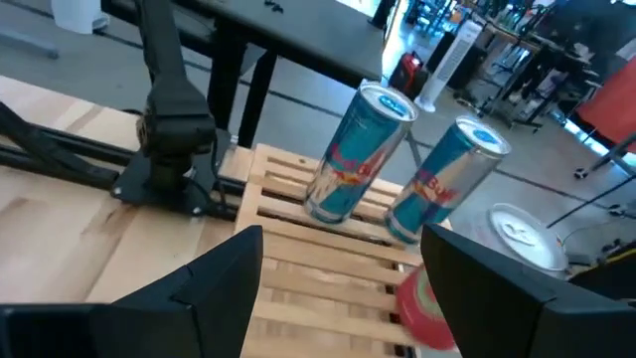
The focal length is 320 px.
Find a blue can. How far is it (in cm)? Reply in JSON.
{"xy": [381, 114], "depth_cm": 24.2}
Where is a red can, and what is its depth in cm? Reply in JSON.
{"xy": [422, 319], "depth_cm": 25.2}
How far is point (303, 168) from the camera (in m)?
0.379
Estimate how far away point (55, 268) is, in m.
0.363
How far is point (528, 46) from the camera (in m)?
3.763
